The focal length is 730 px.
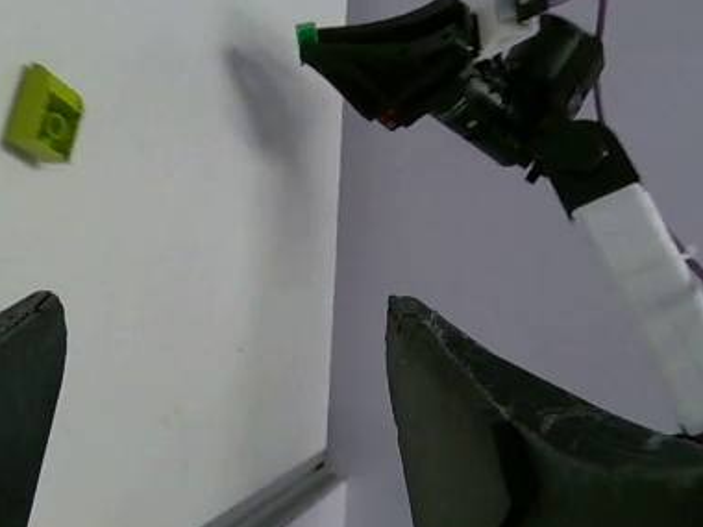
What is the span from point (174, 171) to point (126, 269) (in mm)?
89

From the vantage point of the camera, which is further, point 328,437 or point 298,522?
point 328,437

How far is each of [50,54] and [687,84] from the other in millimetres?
662

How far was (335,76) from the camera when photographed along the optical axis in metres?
0.572

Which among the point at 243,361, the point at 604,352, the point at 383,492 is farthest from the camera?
the point at 383,492

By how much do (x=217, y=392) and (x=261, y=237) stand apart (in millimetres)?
150

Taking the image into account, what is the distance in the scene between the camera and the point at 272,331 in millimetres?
709

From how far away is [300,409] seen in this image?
0.793m

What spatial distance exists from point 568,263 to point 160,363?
49.3 cm

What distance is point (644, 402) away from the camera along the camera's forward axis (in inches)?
32.06

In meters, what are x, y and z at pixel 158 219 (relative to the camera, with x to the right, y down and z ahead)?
(-0.139, -0.032, 0.511)

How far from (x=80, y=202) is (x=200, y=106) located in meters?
0.160

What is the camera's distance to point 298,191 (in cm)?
74.7

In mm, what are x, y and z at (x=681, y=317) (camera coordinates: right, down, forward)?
(232, 37, 552)

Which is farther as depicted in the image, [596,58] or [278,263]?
[278,263]

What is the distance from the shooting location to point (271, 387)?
2.357 feet

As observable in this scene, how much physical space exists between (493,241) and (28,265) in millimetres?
581

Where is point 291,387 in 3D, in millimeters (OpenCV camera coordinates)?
(-64, 129, 766)

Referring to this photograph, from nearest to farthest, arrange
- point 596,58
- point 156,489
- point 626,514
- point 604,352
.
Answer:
point 626,514
point 156,489
point 596,58
point 604,352

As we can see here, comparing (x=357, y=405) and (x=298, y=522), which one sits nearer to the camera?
(x=298, y=522)

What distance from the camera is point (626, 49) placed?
2.681 ft

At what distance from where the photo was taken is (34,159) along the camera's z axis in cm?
38.9

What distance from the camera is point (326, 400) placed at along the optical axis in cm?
87.1
